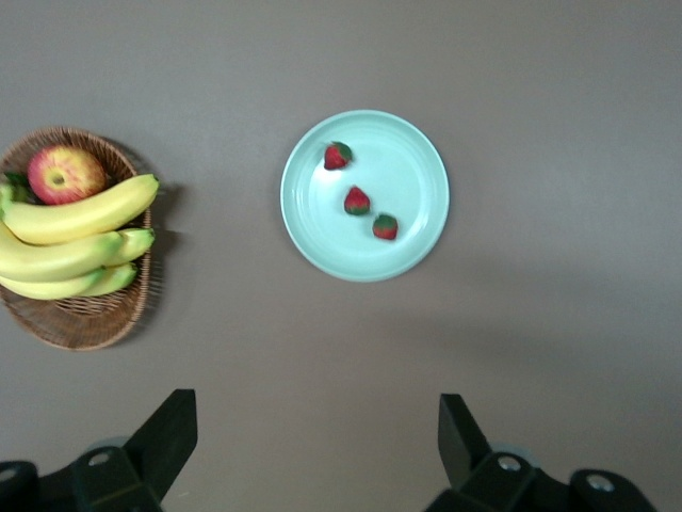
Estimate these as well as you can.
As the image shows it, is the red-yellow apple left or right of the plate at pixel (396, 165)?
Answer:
left
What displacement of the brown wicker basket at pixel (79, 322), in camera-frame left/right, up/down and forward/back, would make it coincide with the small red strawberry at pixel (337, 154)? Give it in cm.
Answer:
right: 34.2 cm / up: 20.7 cm / back: 5.7 cm
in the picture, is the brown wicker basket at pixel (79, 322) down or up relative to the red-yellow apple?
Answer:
down
